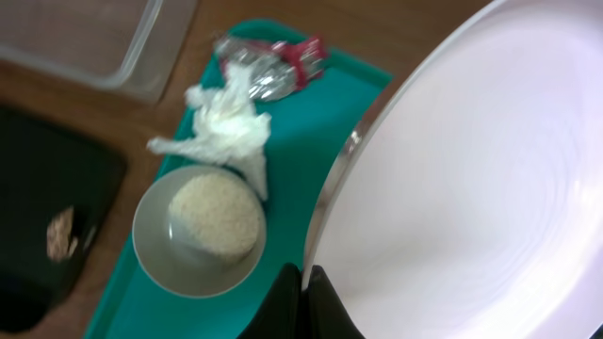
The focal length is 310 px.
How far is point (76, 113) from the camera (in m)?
0.322
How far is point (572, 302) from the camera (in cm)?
13.8
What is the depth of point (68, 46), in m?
0.326
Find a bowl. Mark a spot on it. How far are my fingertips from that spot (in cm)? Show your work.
Where the fingertips would meet: pixel (299, 278), depth ~ 9.5 cm
Bowl: pixel (183, 268), depth ~ 29.6 cm
Ahead = object depth - fingertip depth = 29.6 - 9.5 = 20.1 cm
Right of the fingertips ~ -11.5 cm
Down from the fingertips ~ 6.2 cm
Distance = sqrt(ahead**2 + right**2 + down**2) = sqrt(20.1**2 + (-11.5)**2 + 6.2**2) = 24.0 cm
